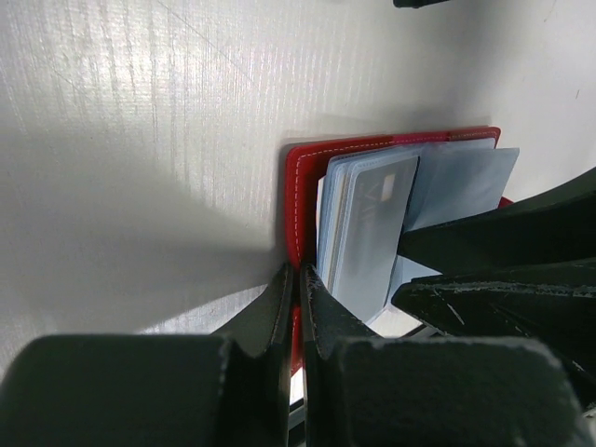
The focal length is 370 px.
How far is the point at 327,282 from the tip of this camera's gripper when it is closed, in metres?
0.016

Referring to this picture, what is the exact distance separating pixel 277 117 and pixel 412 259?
0.108m

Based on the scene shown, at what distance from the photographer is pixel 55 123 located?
0.083 m

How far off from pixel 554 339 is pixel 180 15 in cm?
15.6

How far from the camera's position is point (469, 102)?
0.192m

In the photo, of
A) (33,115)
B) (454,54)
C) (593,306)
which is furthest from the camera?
(454,54)

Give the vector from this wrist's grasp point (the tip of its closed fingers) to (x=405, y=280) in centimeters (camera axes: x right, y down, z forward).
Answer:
(6.1, 1.2, 5.1)

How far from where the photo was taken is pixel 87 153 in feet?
0.293

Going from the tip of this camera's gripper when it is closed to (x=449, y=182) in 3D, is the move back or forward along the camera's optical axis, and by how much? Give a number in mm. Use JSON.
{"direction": "forward", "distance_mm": 30}

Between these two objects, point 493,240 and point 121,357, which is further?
point 493,240

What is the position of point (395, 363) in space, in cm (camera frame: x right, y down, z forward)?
(0.9, 1.2, 3.2)

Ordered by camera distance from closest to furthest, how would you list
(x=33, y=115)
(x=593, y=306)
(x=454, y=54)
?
1. (x=33, y=115)
2. (x=593, y=306)
3. (x=454, y=54)

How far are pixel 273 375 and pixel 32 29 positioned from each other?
8.3 cm

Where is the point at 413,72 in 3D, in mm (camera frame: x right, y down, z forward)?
(49, -66, 154)

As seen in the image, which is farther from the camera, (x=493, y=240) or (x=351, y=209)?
(x=493, y=240)

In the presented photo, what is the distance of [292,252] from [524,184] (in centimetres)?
24.0

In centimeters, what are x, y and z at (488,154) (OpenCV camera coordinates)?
(10.0, -3.9, 19.0)

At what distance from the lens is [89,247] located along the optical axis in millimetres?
99

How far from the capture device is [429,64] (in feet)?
0.521

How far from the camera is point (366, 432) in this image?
0.030 meters

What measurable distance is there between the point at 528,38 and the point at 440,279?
0.159 meters

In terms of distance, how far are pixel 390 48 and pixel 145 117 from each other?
97 mm

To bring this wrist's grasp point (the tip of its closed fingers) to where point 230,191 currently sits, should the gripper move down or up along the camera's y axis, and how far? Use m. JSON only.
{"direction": "up", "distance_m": 0.029}

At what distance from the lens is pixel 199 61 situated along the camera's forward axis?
0.098m

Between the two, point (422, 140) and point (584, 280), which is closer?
point (584, 280)

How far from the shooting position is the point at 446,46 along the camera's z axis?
0.161 metres

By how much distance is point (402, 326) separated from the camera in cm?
25.1
